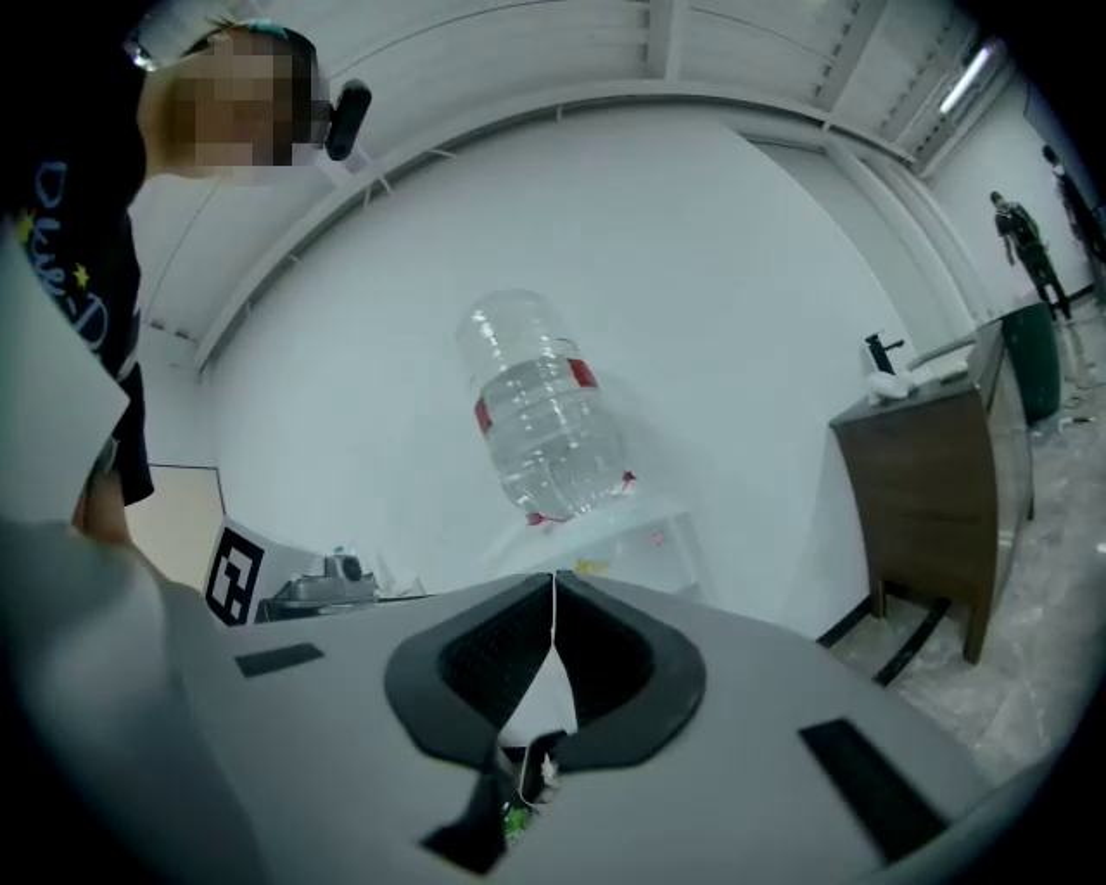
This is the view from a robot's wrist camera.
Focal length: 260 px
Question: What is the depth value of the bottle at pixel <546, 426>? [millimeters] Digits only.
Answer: 403

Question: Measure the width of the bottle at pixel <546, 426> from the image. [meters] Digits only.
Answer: 0.22

